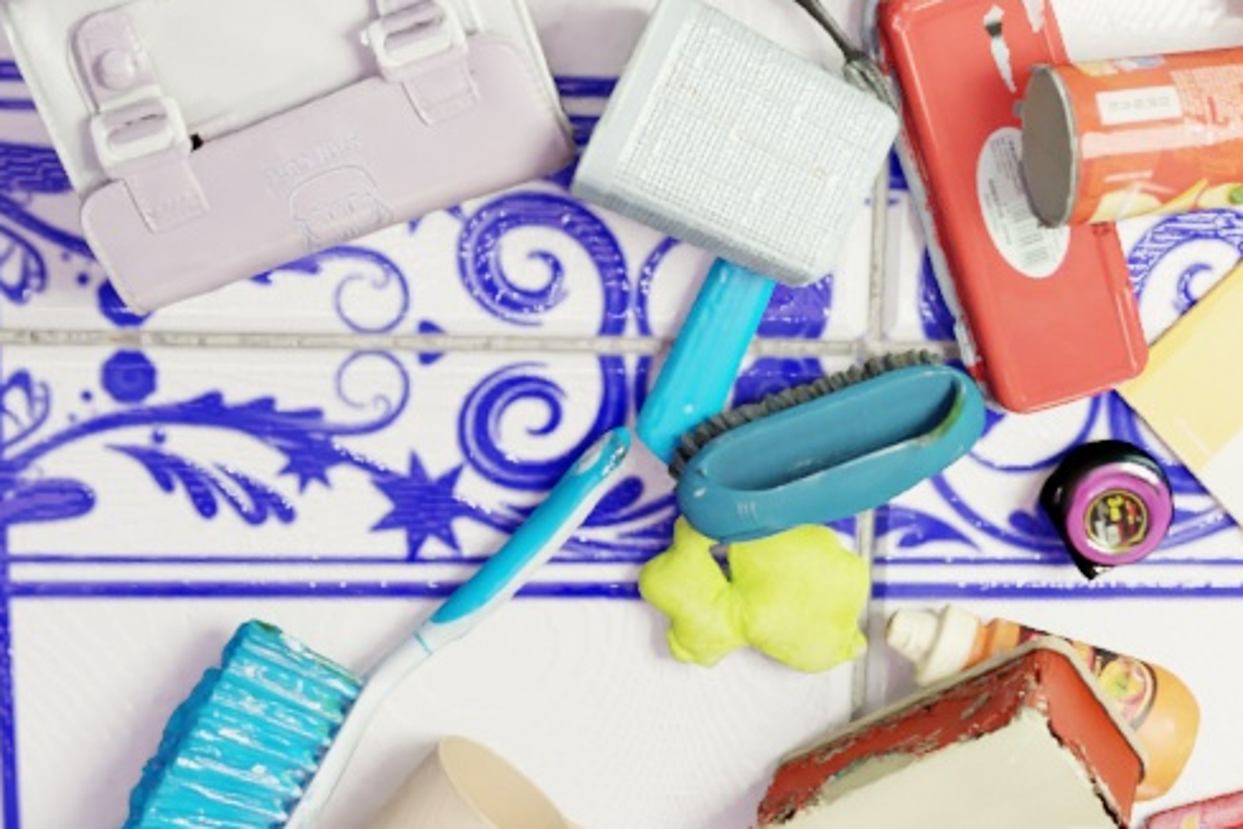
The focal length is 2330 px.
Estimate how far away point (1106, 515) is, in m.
1.047
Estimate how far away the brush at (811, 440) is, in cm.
102.1
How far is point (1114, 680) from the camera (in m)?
1.042
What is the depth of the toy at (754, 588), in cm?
106.0
